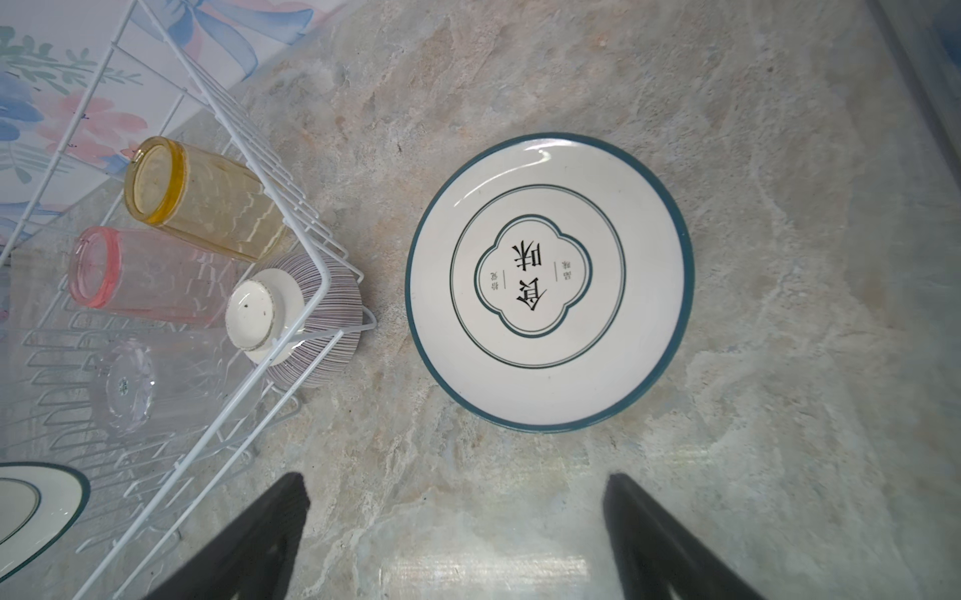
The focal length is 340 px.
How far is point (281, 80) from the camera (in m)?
0.376
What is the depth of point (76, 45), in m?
0.356
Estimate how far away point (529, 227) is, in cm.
22.8
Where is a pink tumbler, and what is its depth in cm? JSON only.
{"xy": [141, 273], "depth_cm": 27.6}
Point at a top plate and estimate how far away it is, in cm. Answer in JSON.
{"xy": [552, 257], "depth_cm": 22.0}
